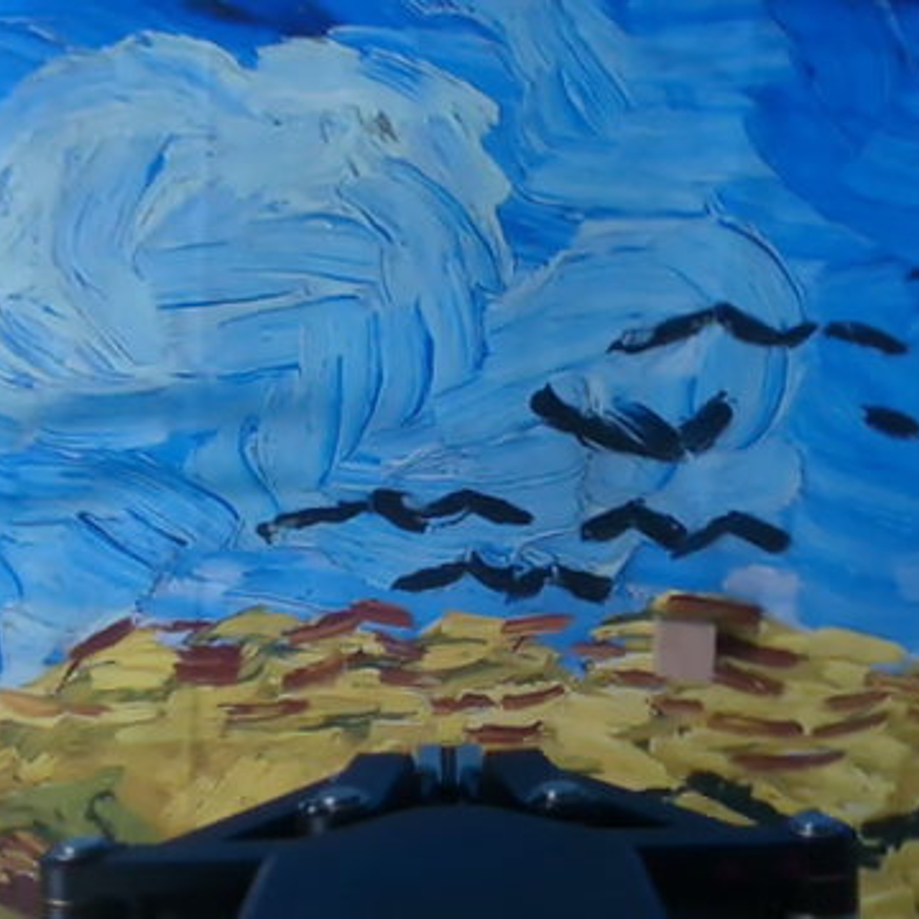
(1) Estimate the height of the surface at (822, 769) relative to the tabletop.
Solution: 0.0 centimetres
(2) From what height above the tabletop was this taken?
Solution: 41.6 centimetres
